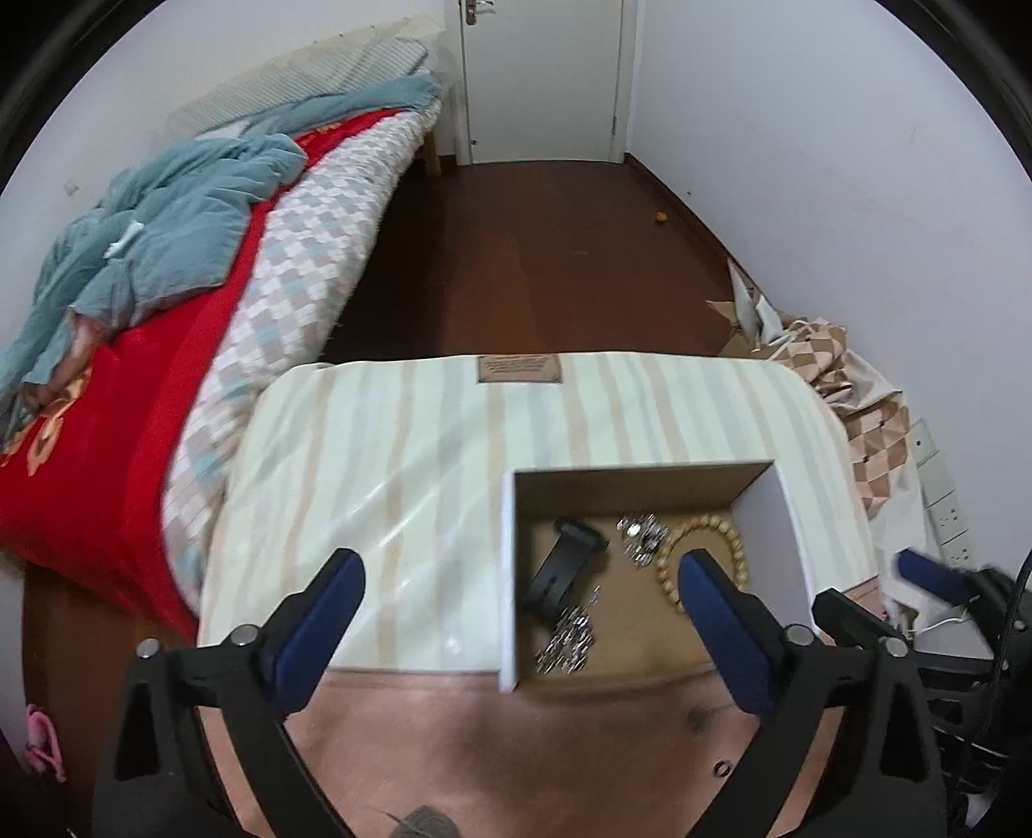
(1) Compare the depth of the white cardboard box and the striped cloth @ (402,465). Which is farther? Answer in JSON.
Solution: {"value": "striped cloth"}
